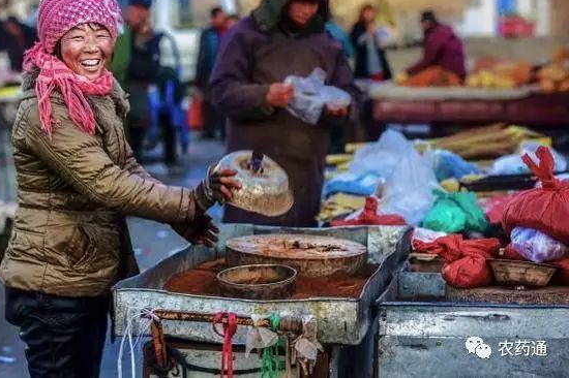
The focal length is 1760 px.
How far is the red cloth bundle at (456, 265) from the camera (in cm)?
613.9
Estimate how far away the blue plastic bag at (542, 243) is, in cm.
599.4
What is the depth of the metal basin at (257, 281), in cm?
559.9
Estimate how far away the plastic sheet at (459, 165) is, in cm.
1085.1
